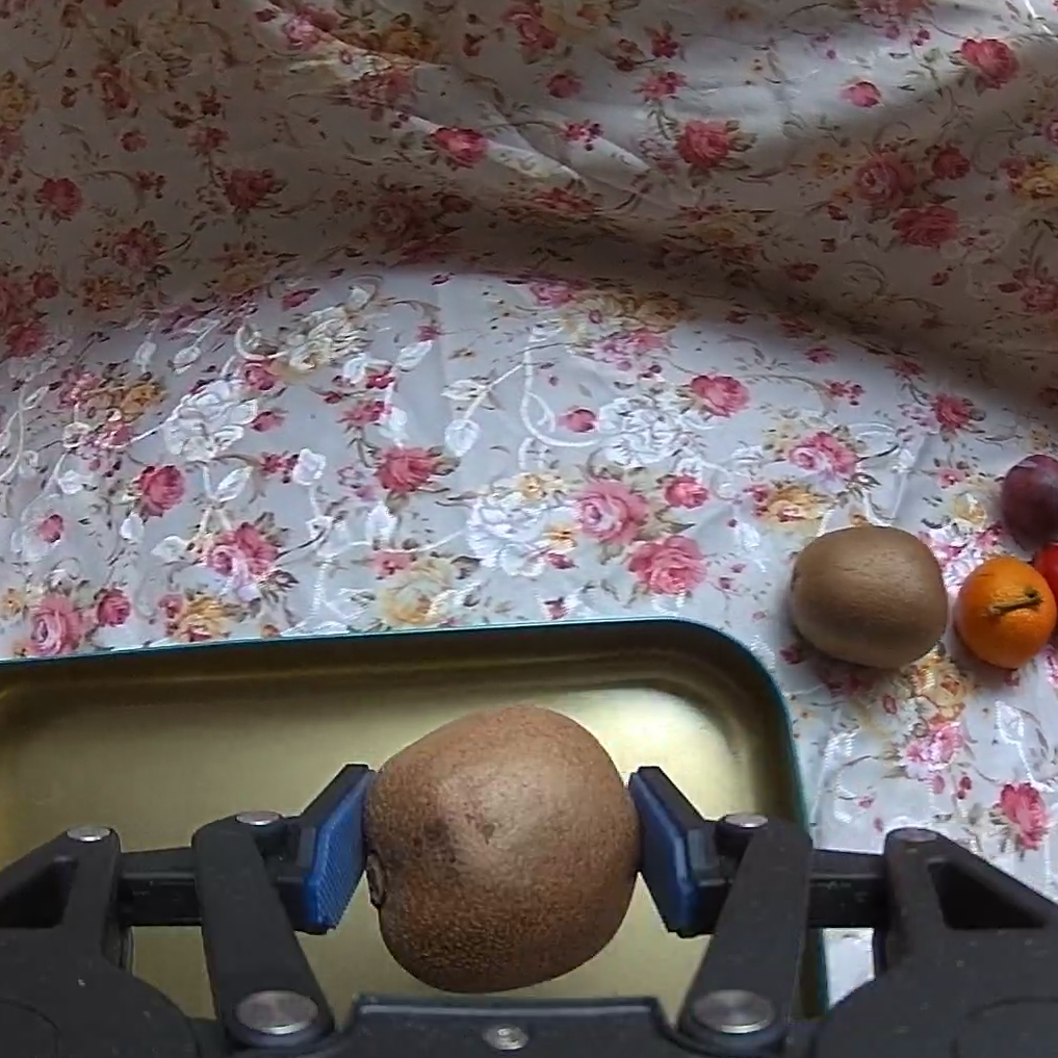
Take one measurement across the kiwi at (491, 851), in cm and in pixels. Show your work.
True span ≈ 4.7 cm
Opposite edges: (368, 882), (637, 815)
Apparent span = √((637 - 368)² + (882 - 815)²) = 277 px
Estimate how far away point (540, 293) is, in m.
0.341
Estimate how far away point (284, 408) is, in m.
0.328
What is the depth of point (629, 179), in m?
0.299
